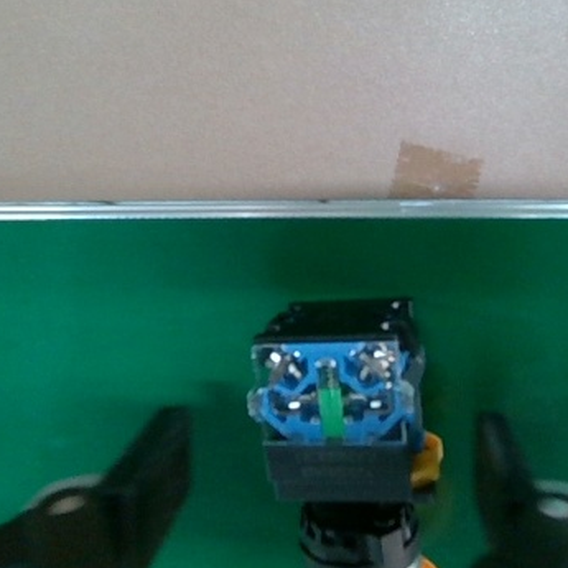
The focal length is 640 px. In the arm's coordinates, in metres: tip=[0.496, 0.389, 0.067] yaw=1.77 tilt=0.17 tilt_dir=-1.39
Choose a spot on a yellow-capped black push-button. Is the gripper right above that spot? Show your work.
Yellow-capped black push-button: pixel (333, 428)
Where the gripper would land: (335, 438)
Gap right in the picture ≈ 0.007 m
Gap up in the picture ≈ 0.017 m
Picture right, in the arm's axes = (cos(yaw), sin(yaw)) = (cos(1.77), sin(1.77)) = (-0.198, 0.980)
Picture up, in the arm's axes = (-sin(yaw), cos(yaw)) = (-0.980, -0.198)
Move = gap right * picture right + gap up * picture up = 0.007 * (-0.198, 0.980) + 0.017 * (-0.980, -0.198) = (-0.018, 0.003) m
New position = tip + move = (0.496, 0.389) + (-0.018, 0.003) = (0.478, 0.392) m
Distance to move = sqrt((-0.018)^2 + 0.003^2) = 0.018 m
Lined up (within 0.02 m)? 0.018 < 0.02, so yes
